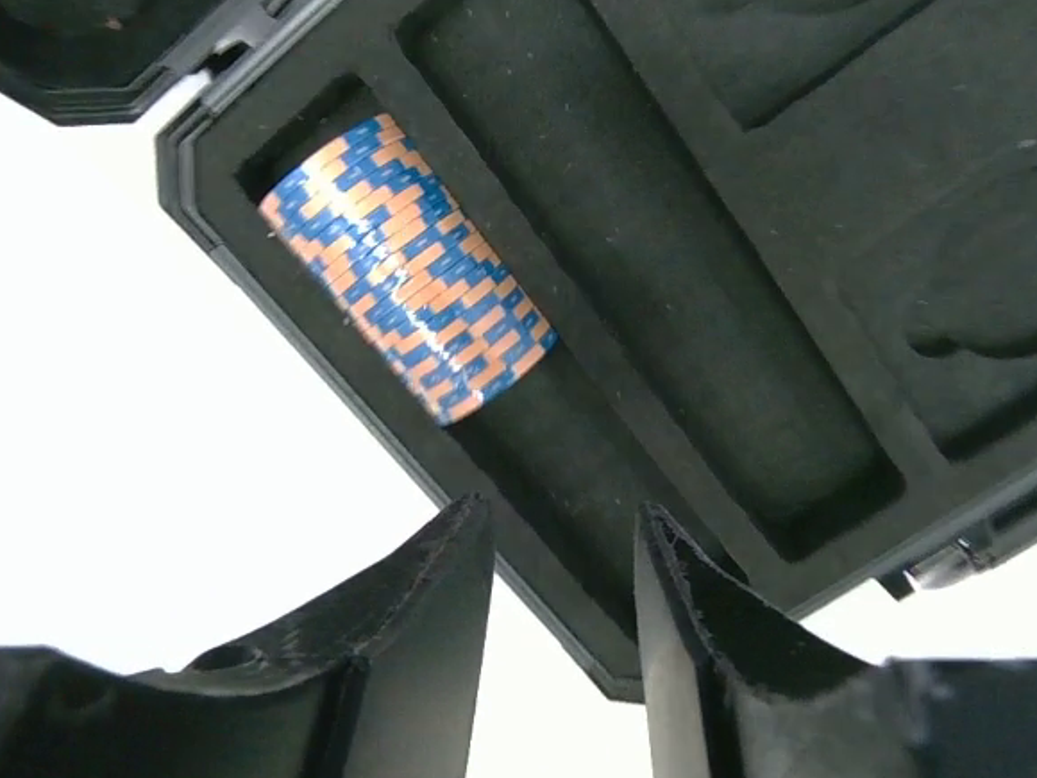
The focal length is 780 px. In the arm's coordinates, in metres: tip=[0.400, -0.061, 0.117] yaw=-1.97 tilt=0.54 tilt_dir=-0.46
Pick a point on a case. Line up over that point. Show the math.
Case: pixel (921, 231)
Going straight down, the gripper lands at: (564, 409)
Gap right in the picture ≈ 0.091 m
Gap up in the picture ≈ 0.047 m
Picture right, in the arm's axes = (cos(yaw), sin(yaw)) = (cos(-1.97), sin(-1.97)) = (-0.389, -0.921)
Picture up, in the arm's axes = (-sin(yaw), cos(yaw)) = (0.921, -0.389)
Move = gap right × picture right + gap up × picture up = 0.091 × (-0.389, -0.921) + 0.047 × (0.921, -0.389) = (0.008, -0.102) m
Target = tip + move = (0.400, -0.061) + (0.008, -0.102) = (0.408, -0.163) m
Distance to move = √(0.008² + (-0.102)²) = 0.102 m
Lined up to begin with (within 0.02 m)? 0.102 ≥ 0.02, so no
